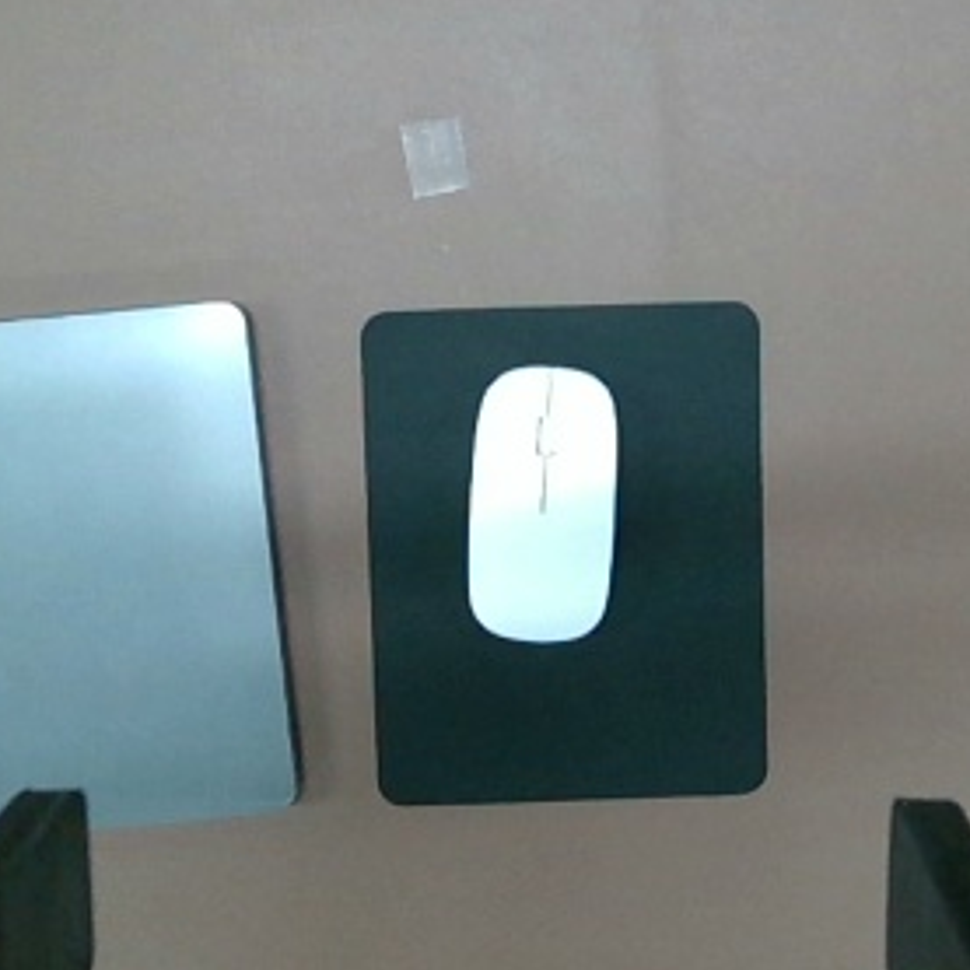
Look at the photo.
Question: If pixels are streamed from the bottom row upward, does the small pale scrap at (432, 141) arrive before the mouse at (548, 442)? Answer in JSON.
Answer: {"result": "no"}

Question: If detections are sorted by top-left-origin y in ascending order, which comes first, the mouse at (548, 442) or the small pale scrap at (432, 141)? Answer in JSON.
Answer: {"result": "the small pale scrap"}

